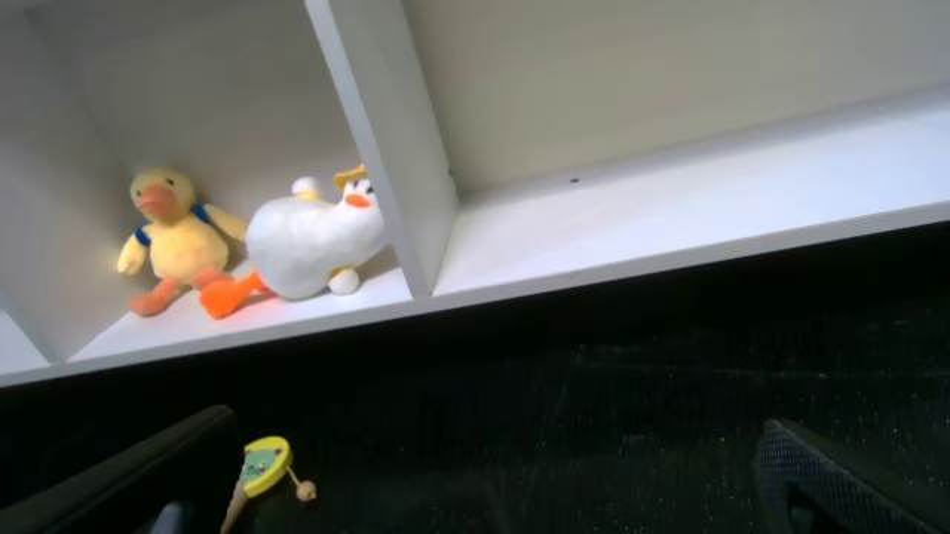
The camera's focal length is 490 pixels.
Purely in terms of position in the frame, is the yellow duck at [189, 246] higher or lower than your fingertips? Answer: In the frame, the yellow duck at [189, 246] appears higher than the fingertips.
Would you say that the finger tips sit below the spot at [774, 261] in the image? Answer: Yes.
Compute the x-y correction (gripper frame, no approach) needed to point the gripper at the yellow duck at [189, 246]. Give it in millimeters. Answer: Move 261mm left and 113mm down.
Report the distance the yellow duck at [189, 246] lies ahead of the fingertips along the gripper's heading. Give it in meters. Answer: 0.315m.
